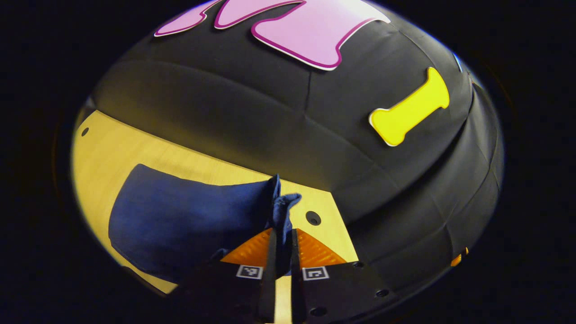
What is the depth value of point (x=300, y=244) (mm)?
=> Point (x=300, y=244) sits about 100 mm away.
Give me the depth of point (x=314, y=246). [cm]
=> 9.5 cm, roughly.
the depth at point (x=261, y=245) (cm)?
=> Roughly 9.4 cm from the viewpoint.
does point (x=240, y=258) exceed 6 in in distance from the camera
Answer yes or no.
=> No
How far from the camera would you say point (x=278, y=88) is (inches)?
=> Looks like 8.8 in.
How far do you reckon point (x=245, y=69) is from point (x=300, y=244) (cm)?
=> Roughly 27.8 cm in a straight line.
